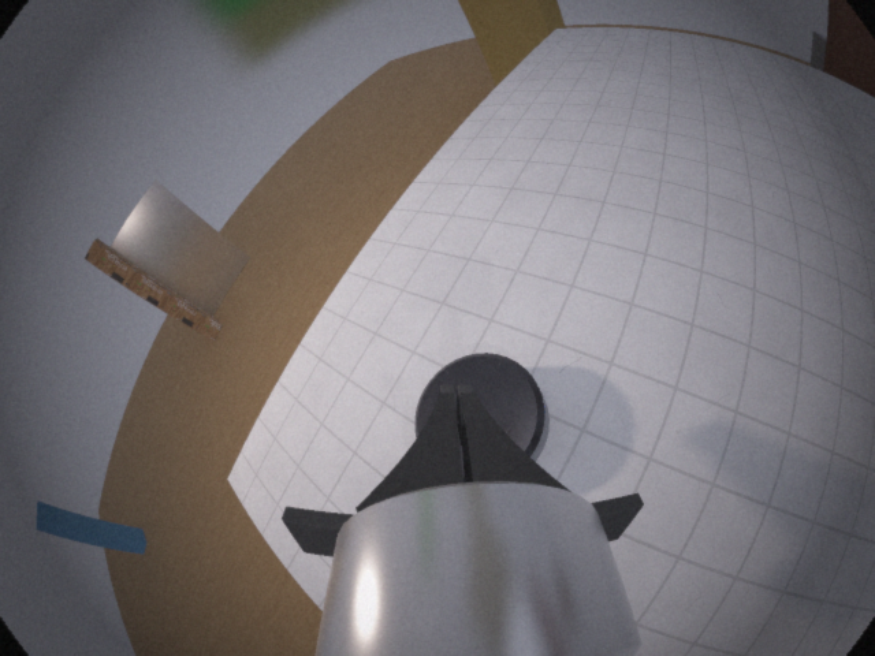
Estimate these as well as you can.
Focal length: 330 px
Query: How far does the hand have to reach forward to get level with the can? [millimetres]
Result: 26 millimeters.
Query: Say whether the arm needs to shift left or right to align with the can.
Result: Should be right.
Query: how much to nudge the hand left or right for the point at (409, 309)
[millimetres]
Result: It's 33 millimeters to the left.
